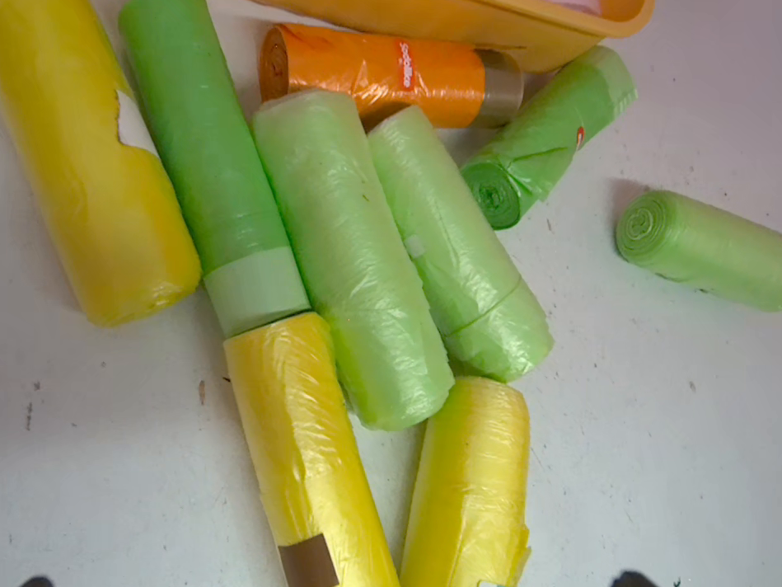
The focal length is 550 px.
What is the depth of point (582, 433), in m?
0.334
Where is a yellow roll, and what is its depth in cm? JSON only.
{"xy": [35, 46], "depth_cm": 20.7}
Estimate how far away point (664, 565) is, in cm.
33.7
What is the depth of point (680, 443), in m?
0.366
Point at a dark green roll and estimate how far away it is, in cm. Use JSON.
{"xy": [189, 101], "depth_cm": 23.6}
